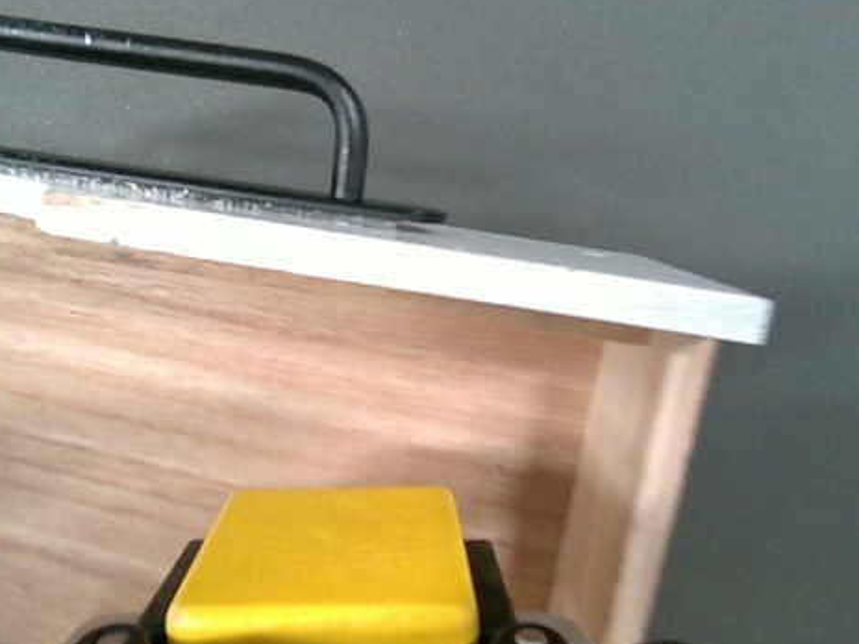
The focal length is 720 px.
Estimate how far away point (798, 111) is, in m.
0.295
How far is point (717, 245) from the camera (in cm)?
31.0
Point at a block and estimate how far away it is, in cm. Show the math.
Location: (323, 617)
Edge pixels: (167, 631), (476, 631)
Span in pixels = 476 - 167 = 309 px
Real span ≈ 4.9 cm
Distance from the camera = focal length · real span / span in pixels = 720 · 4.9 / 309 = 11.4 cm
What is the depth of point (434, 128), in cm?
30.3
